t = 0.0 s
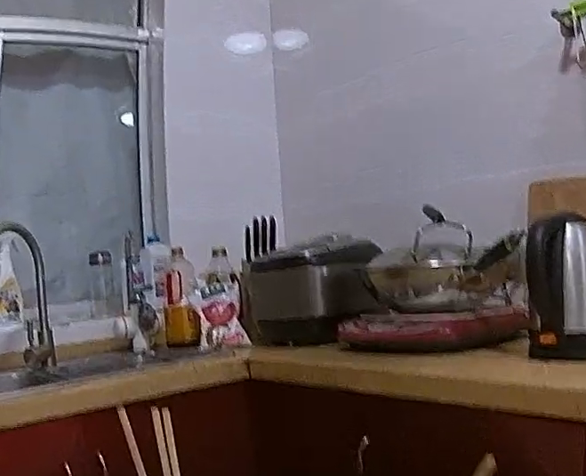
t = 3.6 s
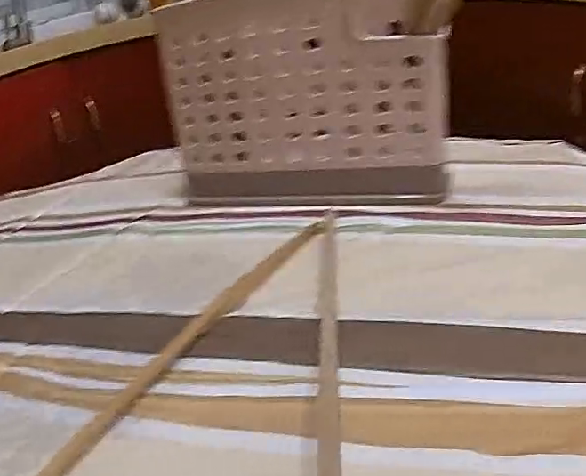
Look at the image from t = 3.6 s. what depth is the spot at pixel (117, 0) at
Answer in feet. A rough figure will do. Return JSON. {"result_ft": 4}
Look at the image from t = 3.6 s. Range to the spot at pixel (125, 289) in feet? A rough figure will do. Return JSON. {"result_ft": 1}
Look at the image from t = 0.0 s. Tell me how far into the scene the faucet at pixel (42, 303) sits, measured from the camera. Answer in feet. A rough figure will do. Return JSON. {"result_ft": 4}
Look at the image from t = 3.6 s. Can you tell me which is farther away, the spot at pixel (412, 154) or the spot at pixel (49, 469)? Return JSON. {"result": "spot at pixel (412, 154)"}
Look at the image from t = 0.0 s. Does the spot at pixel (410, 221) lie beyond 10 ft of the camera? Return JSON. {"result": false}
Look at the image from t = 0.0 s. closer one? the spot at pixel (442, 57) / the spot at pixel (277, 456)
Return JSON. {"result": "spot at pixel (277, 456)"}
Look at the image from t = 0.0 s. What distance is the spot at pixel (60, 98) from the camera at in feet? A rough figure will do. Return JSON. {"result_ft": 6}
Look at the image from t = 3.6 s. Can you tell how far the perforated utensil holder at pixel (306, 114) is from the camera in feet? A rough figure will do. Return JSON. {"result_ft": 1}
